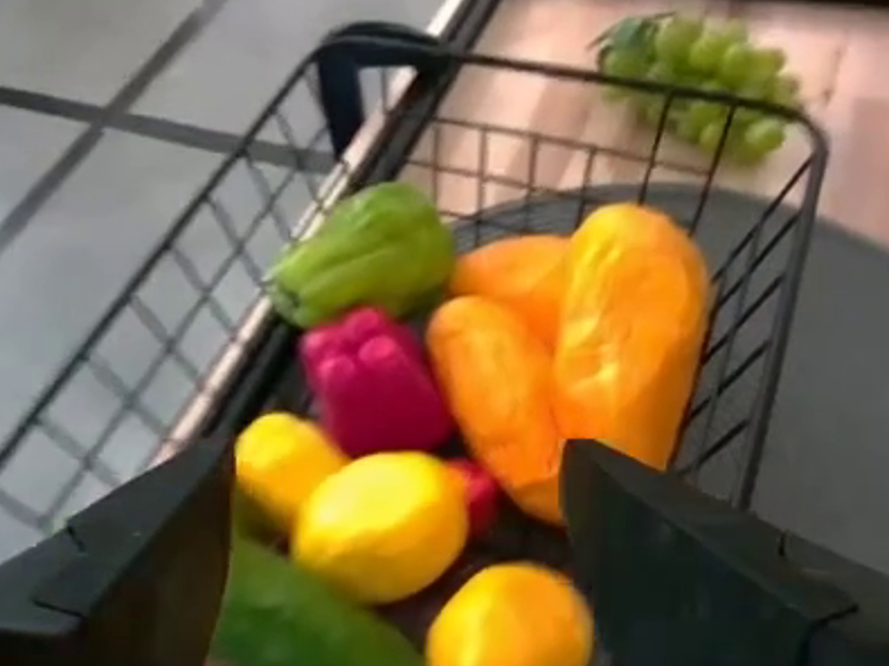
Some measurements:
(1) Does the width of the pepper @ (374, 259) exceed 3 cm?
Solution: yes
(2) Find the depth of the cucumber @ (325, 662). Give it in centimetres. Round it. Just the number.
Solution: 25
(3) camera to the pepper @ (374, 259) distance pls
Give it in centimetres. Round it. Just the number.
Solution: 34
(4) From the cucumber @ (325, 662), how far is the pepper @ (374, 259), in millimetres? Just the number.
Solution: 174
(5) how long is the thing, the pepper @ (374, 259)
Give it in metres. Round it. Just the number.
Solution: 0.09
